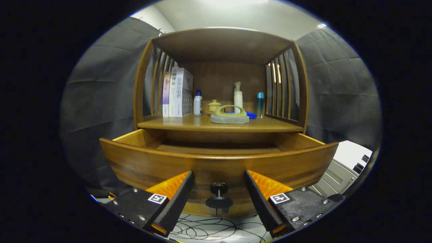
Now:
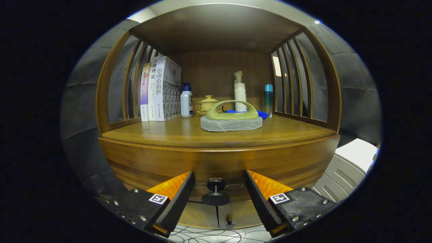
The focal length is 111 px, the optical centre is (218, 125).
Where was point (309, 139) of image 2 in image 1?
[277, 129]
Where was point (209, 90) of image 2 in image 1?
[215, 95]
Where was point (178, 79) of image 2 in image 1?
[191, 85]
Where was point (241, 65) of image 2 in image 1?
[240, 75]
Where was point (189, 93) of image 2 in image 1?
[200, 97]
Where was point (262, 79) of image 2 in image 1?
[257, 86]
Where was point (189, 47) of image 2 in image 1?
[200, 59]
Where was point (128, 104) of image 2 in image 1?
[154, 103]
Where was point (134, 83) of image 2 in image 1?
[157, 87]
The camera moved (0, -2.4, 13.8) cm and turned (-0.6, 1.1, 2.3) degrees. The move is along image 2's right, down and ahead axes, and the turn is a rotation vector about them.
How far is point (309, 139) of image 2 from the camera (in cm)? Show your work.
Same point in image 1: (277, 129)
Lens distortion: too large to triangulate
Depth ≈ 14.0 cm
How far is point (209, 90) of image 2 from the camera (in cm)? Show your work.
Same point in image 1: (215, 95)
Lens distortion: too large to triangulate
Depth ≈ 46.0 cm
